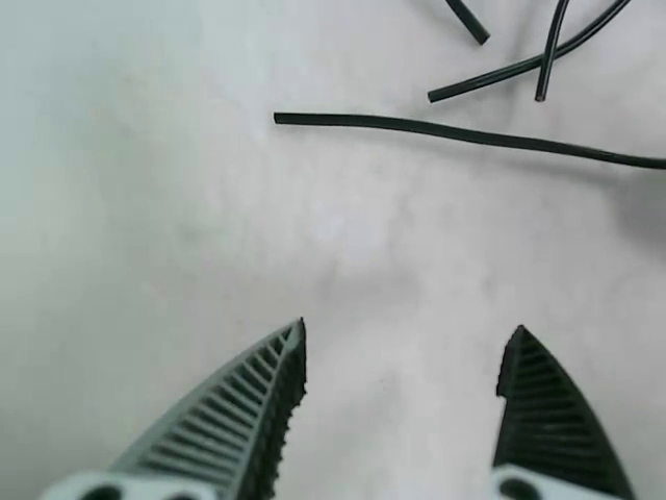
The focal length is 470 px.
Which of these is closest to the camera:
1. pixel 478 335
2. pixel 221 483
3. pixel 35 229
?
pixel 221 483

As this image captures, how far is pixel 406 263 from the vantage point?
16.5 cm

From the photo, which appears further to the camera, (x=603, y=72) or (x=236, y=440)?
(x=603, y=72)

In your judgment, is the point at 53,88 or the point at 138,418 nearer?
the point at 138,418

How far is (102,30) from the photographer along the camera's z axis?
0.630 feet

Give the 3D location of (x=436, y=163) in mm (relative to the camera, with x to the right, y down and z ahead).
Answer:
(37, -31, 167)

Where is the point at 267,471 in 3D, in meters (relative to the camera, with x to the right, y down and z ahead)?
(-0.012, 0.041, 0.087)

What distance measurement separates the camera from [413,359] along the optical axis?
0.160 metres

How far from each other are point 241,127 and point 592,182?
12.6 cm

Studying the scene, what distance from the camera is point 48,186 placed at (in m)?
0.187

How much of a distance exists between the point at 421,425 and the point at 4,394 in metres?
0.157

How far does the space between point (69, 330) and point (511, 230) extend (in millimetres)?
166

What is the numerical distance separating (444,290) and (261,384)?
83mm

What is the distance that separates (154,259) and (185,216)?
0.020 meters

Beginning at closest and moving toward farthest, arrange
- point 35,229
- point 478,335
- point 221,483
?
point 221,483 → point 478,335 → point 35,229

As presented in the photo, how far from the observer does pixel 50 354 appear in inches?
7.03

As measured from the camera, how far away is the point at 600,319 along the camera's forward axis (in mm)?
154

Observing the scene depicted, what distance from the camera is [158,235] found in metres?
0.178

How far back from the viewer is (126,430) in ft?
0.561

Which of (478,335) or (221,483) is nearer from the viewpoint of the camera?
(221,483)

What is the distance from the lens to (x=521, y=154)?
0.536 feet

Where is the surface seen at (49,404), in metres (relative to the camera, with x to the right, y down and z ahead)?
(-0.106, 0.058, 0.176)

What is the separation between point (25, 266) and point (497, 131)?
186 millimetres
